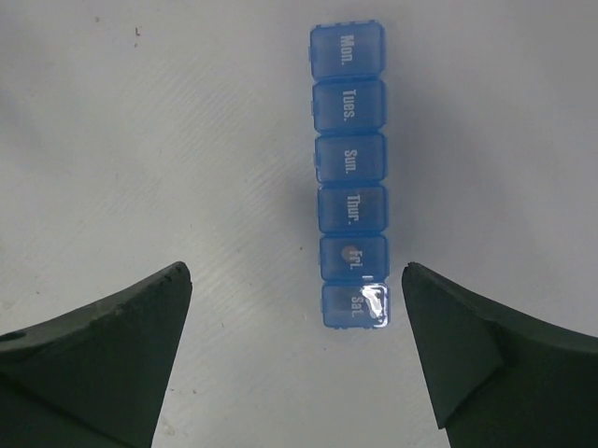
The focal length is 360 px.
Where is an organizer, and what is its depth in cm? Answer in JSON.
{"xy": [348, 55], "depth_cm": 19.2}
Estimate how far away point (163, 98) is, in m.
0.230
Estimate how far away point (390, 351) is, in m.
0.237
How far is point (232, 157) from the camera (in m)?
0.231
